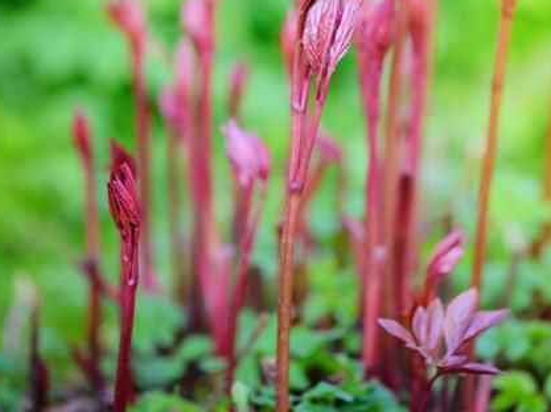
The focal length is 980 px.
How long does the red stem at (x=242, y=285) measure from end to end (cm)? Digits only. 14.8
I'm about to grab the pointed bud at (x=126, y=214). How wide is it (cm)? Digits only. 1.7
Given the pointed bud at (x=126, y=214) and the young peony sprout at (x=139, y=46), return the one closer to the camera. pointed bud
